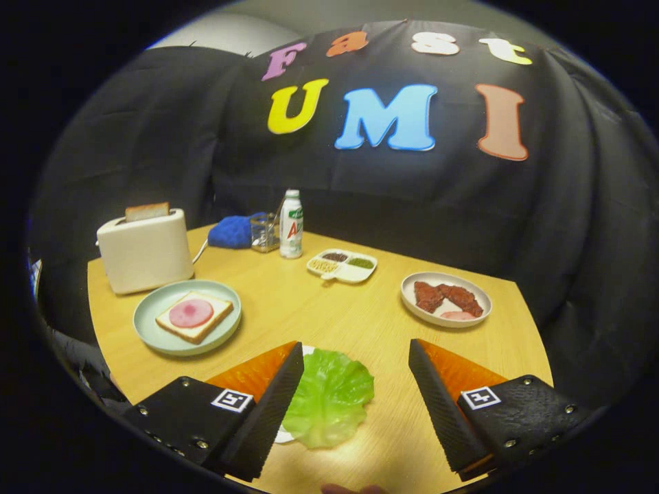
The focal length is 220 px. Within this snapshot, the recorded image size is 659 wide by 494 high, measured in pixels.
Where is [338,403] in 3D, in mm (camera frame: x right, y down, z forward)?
(3, 180, 174)

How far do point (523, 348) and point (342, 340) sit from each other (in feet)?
1.113

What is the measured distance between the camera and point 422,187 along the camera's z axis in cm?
66.3

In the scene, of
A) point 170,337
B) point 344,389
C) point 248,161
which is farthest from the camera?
point 248,161

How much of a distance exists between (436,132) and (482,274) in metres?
0.563

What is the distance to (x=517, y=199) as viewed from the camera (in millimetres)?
497

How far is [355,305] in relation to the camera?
424mm

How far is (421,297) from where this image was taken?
15.91 inches

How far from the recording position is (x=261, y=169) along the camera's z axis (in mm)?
1024

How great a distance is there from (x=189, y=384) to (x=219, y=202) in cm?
140.6

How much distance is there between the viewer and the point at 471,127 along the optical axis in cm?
52.0

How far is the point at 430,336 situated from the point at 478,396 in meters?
0.319

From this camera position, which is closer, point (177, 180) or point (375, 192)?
point (375, 192)

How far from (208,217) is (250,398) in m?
1.554

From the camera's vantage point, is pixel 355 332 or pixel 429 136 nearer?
pixel 355 332

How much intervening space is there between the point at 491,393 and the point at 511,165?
2.456ft

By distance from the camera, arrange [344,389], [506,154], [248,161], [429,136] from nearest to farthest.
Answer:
[344,389] → [506,154] → [429,136] → [248,161]

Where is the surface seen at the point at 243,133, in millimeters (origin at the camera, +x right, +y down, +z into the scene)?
(-507, -740, 1065)

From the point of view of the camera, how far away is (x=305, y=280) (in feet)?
1.698

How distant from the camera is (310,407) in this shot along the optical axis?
0.548 feet

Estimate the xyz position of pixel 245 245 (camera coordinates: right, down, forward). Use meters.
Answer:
(-0.270, -0.006, 0.688)

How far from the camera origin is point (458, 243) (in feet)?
2.087

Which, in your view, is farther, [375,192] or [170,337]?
[375,192]
